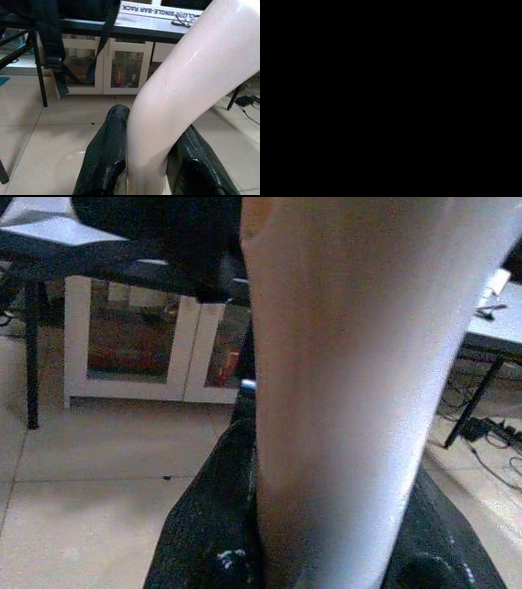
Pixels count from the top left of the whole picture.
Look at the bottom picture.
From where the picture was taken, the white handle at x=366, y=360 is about 5.2 cm away.
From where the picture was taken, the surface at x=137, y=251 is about 33.0 cm away.
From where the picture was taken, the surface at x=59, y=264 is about 30.8 cm away.
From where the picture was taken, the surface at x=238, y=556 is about 5.5 cm away.
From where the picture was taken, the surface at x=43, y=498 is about 87.1 cm away.
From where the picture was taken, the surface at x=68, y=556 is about 78.4 cm away.
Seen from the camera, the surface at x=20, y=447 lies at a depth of 96.9 cm.
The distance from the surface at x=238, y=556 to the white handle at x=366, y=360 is 3.3 cm.
